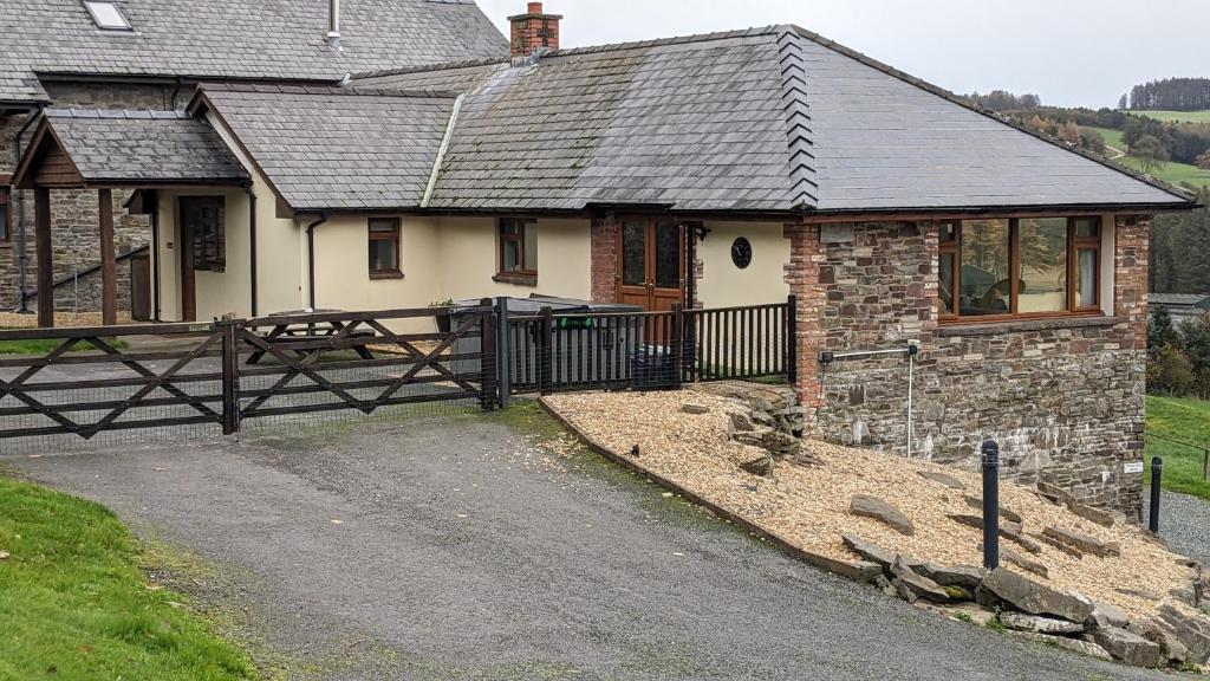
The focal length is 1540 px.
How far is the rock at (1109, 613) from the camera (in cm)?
1234.4
